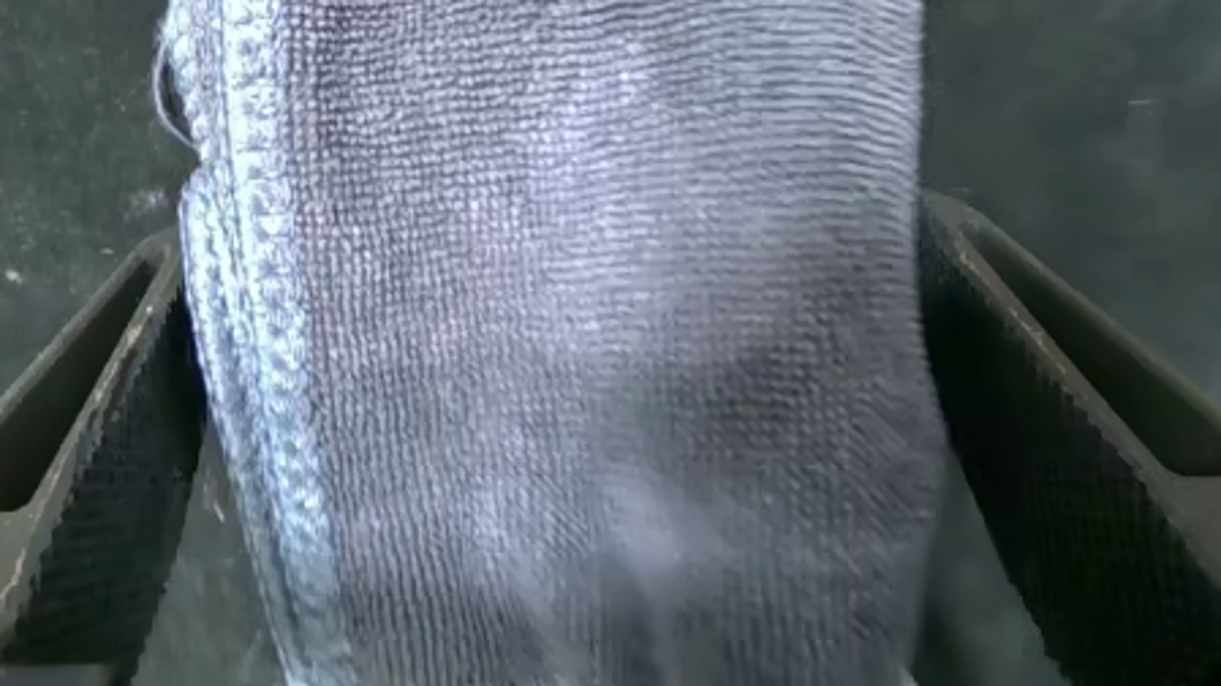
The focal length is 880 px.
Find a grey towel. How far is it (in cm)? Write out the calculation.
Pixel: (539, 31)
Endpoints: (188, 254), (911, 234)
Size in pixels = √((911 - 188)² + (254 - 234)²) = 723 px
Real size ≈ 7.9 cm
Distance = focal length × real size / size in pixels = 880 × 7.9 / 723 = 9.6 cm
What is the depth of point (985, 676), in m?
0.139
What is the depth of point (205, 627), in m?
0.130
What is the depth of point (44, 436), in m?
0.083
